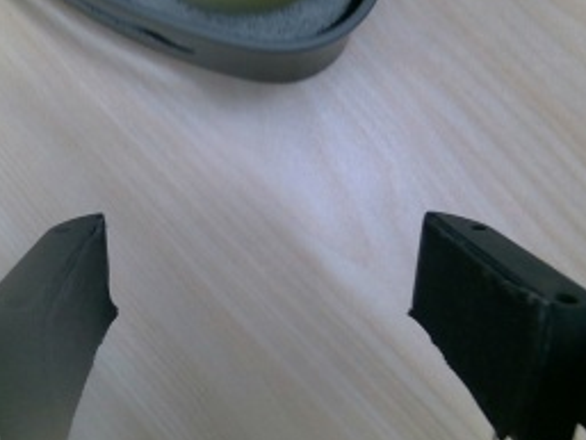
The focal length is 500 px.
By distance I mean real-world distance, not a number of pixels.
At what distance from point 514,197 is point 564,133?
0.028m

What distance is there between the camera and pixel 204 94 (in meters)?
0.176

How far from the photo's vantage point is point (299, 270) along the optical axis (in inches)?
7.23

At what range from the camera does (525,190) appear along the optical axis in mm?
191

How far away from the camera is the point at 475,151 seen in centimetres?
18.8

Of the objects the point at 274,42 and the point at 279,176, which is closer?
the point at 274,42

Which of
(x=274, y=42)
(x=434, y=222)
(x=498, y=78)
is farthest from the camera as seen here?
(x=498, y=78)

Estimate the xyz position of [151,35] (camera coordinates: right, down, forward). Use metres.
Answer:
(-0.046, -0.060, 0.156)

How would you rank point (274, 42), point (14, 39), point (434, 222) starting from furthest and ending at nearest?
point (14, 39) → point (274, 42) → point (434, 222)

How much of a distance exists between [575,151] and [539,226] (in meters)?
0.029

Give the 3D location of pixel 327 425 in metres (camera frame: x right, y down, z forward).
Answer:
(0.012, 0.076, 0.188)

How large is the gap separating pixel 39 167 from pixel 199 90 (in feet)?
0.214

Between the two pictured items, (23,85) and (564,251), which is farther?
(564,251)

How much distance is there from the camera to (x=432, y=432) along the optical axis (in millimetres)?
193

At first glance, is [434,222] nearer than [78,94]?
Yes

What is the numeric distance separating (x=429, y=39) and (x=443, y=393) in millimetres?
128

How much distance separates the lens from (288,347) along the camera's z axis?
0.185 meters

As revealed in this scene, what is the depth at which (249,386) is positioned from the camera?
7.26 inches

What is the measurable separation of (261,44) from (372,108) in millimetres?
58

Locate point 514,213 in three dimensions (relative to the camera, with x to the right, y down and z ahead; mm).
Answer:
(78, -2, 191)

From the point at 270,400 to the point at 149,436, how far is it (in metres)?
0.048

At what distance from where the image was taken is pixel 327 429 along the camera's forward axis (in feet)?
0.619

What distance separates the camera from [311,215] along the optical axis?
0.600 ft
